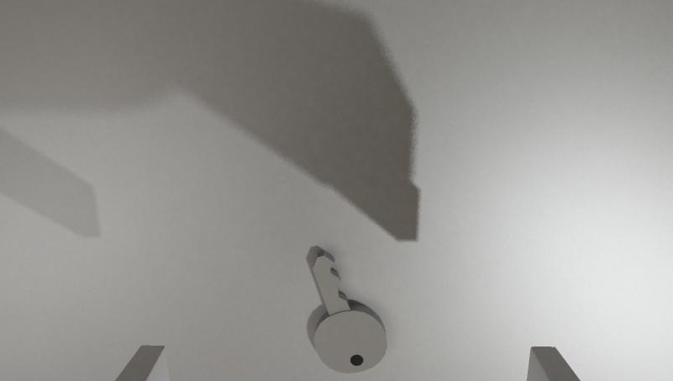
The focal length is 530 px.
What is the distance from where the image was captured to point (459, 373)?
6.54 inches

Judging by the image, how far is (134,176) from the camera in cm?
14.8

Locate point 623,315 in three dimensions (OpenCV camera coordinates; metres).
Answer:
(0.085, 0.037, 0.158)

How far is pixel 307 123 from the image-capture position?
142 mm

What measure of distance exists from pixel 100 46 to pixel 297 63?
51 mm

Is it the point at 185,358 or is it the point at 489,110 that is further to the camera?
the point at 185,358

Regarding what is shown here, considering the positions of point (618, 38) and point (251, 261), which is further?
point (251, 261)

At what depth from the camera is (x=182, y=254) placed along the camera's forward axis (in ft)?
0.511

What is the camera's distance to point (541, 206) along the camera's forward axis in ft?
0.484

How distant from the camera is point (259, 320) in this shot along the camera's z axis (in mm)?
162

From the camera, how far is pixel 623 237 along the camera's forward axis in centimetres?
15.0

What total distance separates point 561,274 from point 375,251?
54 mm

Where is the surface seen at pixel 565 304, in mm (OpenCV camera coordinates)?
(67, 33, 157)

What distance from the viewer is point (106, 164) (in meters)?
0.148

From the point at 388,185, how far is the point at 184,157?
5.6 centimetres
